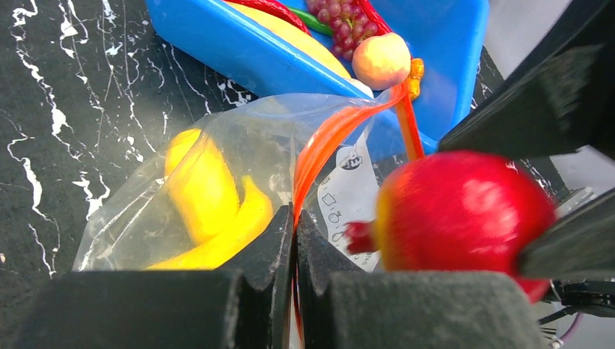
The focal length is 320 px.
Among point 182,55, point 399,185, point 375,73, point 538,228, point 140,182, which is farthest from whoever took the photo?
point 375,73

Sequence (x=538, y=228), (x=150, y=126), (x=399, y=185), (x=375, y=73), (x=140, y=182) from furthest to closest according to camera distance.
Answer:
(x=375, y=73) → (x=150, y=126) → (x=140, y=182) → (x=399, y=185) → (x=538, y=228)

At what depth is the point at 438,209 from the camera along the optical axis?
118mm

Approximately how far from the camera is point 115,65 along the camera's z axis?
35.0 cm

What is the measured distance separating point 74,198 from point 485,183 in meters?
0.338

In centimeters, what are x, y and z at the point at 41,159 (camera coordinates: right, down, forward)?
(-25.3, -1.5, 29.6)

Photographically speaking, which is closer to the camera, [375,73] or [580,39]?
[580,39]

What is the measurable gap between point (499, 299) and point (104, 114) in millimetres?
385

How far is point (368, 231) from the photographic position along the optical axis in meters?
0.141

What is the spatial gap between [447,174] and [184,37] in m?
0.329

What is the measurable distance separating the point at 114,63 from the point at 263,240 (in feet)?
1.145

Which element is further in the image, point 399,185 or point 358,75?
point 358,75

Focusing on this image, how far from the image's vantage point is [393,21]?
20.69 inches

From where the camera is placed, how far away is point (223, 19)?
28.2cm

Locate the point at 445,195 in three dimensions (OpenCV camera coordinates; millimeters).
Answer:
(50, 8, 119)

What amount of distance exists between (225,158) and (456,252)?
8.87 inches

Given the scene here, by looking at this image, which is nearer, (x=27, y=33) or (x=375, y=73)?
(x=27, y=33)

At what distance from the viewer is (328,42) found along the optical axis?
1.560 feet

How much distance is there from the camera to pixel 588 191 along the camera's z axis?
0.622 meters

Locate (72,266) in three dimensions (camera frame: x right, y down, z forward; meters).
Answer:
(-0.212, 0.083, 0.282)

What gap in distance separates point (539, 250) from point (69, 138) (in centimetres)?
37.8

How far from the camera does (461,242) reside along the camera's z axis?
0.366 ft

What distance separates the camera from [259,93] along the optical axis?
394 mm
